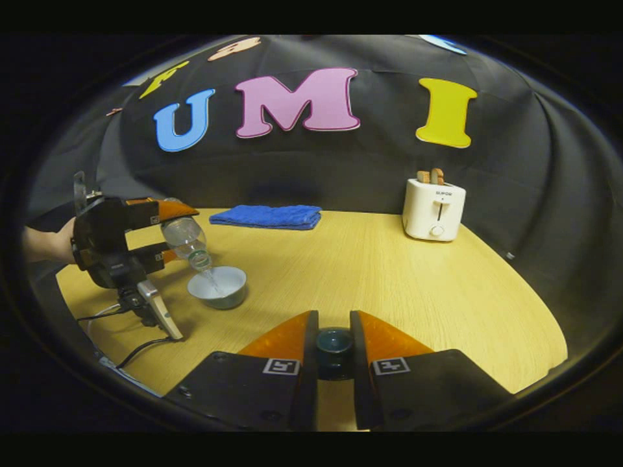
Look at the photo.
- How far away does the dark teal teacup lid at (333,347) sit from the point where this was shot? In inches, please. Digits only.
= 3.7
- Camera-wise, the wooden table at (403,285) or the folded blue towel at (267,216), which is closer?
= wooden table
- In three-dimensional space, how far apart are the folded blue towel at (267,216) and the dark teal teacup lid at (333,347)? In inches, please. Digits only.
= 20.2
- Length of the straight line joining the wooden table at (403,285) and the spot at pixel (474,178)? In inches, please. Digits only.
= 18.8
